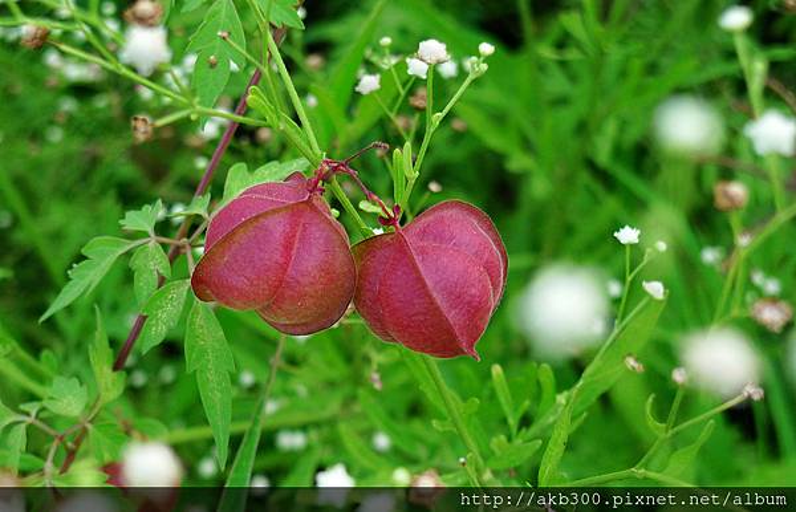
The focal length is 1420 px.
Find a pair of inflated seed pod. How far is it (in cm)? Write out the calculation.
Location: (377, 271)
Endpoints: (204, 247), (502, 289)
Span in the image = √((502 − 204)² + (289 − 247)²) = 301 px
Actual span ≈ 4.5 cm
Distance = focal length × actual span / span in the image = 1420 × 4.5 / 301 = 21.2 cm
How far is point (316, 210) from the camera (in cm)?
21.3
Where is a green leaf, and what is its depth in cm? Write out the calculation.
Location: (211, 372)
Endpoints: (198, 301), (224, 464)
Span in the image = √((224 − 198)² + (464 − 301)²) = 165 px
Actual span ≈ 2.7 cm
Distance = focal length × actual span / span in the image = 1420 × 2.7 / 165 = 23.2 cm
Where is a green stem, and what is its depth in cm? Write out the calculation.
Location: (454, 414)
Endpoints: (426, 356), (482, 486)
Span in the image = √((482 − 426)² + (486 − 356)²) = 142 px
Actual span ≈ 2.5 cm
Distance = focal length × actual span / span in the image = 1420 × 2.5 / 142 = 25.0 cm
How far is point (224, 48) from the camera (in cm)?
23.8
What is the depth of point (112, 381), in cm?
26.4
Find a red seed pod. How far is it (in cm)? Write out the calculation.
Location: (279, 257)
Endpoints: (211, 220), (350, 297)
Span in the image = √((350 − 211)² + (297 − 220)²) = 159 px
Actual span ≈ 2.4 cm
Distance = focal length × actual span / span in the image = 1420 × 2.4 / 159 = 21.4 cm
